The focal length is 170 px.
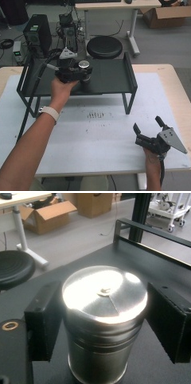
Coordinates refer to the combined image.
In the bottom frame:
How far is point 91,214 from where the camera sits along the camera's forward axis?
8.181 feet

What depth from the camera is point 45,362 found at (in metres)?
0.13

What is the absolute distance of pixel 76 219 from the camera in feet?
8.13

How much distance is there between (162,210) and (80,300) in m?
2.69

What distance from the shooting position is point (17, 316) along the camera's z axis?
16.3 cm

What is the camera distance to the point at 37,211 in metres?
1.87

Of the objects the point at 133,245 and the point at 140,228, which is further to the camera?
the point at 133,245

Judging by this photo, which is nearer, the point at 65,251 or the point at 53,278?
the point at 53,278

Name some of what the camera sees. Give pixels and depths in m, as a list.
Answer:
- steel canister (105,321): 0.067 m

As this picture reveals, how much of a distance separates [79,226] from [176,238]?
2.25 metres

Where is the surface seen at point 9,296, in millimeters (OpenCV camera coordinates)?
(-92, 9, 182)

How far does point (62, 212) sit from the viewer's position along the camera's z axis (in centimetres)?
202.2

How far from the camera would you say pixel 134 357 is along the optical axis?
139 millimetres

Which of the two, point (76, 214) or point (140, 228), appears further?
point (76, 214)

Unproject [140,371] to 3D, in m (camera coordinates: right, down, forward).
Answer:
(0.034, 0.062, 0.131)

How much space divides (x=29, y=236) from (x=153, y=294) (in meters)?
2.19

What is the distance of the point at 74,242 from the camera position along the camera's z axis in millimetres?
1975

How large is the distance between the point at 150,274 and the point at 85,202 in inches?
99.94
